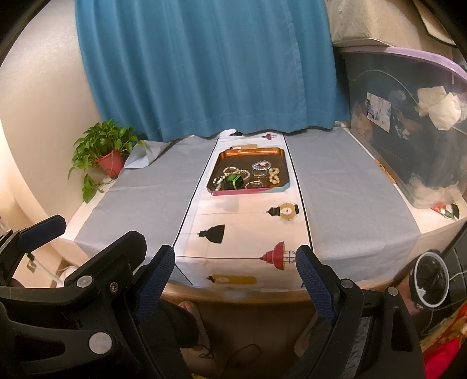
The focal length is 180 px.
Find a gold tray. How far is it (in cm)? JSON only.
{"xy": [242, 158], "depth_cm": 68.0}
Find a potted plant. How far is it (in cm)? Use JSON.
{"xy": [106, 145], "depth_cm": 68.2}
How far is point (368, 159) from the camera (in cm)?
52.4
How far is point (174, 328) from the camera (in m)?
0.369
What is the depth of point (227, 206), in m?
0.492
